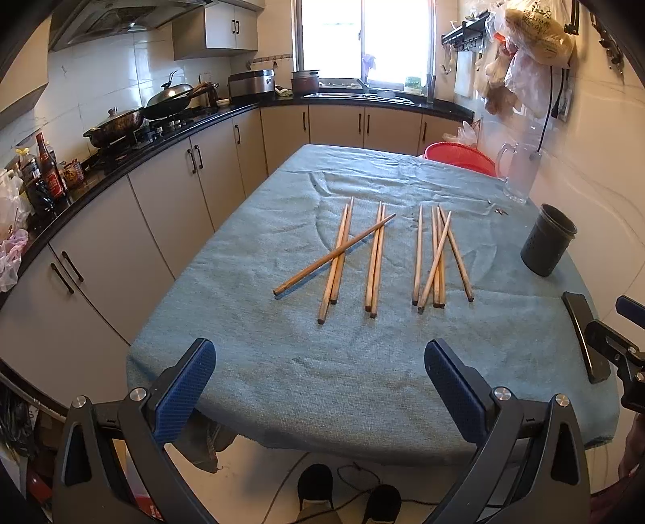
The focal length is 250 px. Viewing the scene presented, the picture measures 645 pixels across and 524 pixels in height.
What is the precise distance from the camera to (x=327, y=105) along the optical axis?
4.458ft

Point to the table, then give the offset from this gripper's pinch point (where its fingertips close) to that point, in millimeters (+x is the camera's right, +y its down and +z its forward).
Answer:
[281, 362], offset (-36, 54, 89)

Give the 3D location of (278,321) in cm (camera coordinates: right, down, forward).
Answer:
(-4.4, 5.6, 25.5)

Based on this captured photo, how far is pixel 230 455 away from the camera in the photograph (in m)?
0.655

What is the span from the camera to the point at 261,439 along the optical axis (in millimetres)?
190

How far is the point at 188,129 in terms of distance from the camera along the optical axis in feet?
2.948

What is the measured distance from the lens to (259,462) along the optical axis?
64.6 cm

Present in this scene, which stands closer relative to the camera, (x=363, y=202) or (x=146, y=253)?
(x=363, y=202)

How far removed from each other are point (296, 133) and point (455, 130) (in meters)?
1.082

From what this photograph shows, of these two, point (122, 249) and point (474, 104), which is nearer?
point (122, 249)

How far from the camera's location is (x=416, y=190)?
48.1 cm

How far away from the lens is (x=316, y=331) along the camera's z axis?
0.807 ft

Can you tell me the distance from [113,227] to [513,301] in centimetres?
108.9

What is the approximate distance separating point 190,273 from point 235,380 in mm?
171

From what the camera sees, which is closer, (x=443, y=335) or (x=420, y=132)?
(x=443, y=335)

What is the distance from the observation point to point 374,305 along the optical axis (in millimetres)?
265

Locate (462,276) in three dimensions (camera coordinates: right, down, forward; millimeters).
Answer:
(194, 11, 297)

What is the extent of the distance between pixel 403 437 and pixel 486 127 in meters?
1.478
